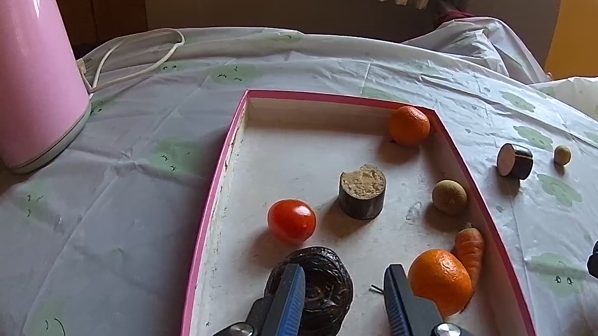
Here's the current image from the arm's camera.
Measuring how far the carrot is from the tomato at (290, 217), with the tape's end hooked on the tomato at (290, 217), which way does the tape run across the photo: left or right?
right
Using column numbers that increase to the right, is the column of the carrot the smaller number compared with the tomato at (290, 217)?
no
